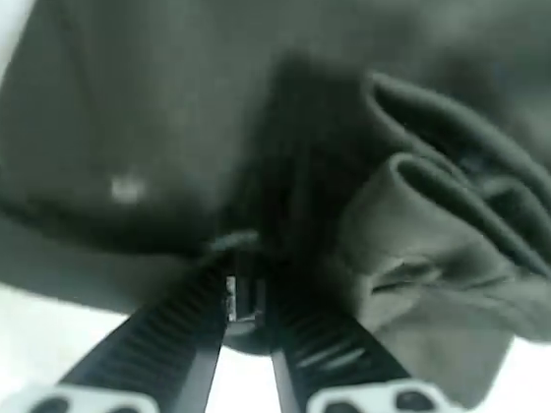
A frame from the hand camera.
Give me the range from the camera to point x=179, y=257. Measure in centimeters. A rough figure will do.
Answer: 15 centimeters.
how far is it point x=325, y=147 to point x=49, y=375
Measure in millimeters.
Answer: 149 millimeters.
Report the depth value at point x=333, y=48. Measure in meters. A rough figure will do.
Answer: 0.12 meters.
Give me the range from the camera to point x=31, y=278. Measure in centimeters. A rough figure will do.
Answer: 15 centimeters.
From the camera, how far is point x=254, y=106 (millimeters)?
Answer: 126 millimeters.
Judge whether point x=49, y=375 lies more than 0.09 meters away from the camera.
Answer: Yep.
